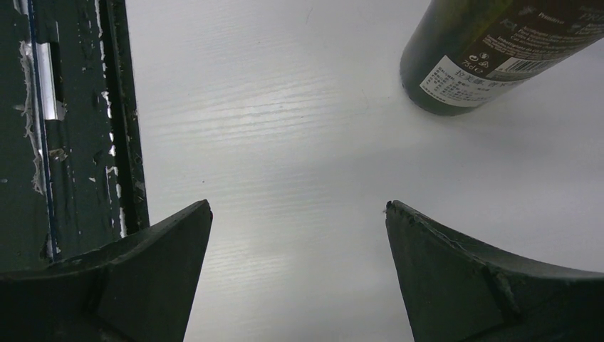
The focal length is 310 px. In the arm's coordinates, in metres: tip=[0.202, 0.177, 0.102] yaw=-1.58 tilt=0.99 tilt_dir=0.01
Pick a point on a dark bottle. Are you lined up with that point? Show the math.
Dark bottle: pixel (485, 43)
Going straight down, the gripper lands at: (303, 205)
Offset right in the picture ~ 0.085 m
Offset up in the picture ~ 0.074 m
Picture right, in the arm's axes = (cos(yaw), sin(yaw)) = (cos(-1.58), sin(-1.58)) = (-0.009, -1.000)
Picture up, in the arm's axes = (-sin(yaw), cos(yaw)) = (1.000, -0.009)
Move = offset right * picture right + offset up * picture up = 0.085 * (-0.009, -1.000) + 0.074 * (1.000, -0.009) = (0.073, -0.086) m
New position = tip + move = (0.202, 0.177) + (0.073, -0.086) = (0.275, 0.091) m
Distance to move = sqrt(0.073**2 + (-0.086)**2) = 0.113 m
Lined up (within 0.02 m)? 0.113 >= 0.02, so no
